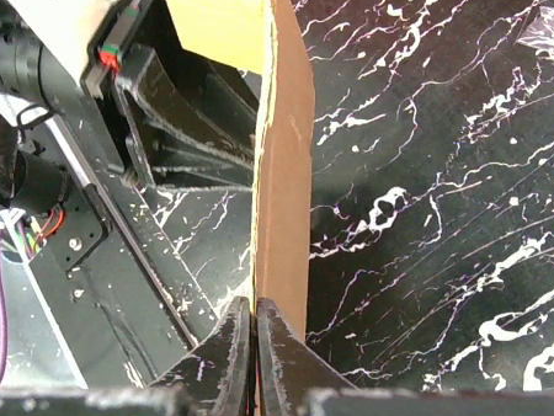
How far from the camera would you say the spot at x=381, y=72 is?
0.447 m
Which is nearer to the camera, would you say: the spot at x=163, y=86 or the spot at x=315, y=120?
the spot at x=163, y=86
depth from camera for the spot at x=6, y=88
0.259 m
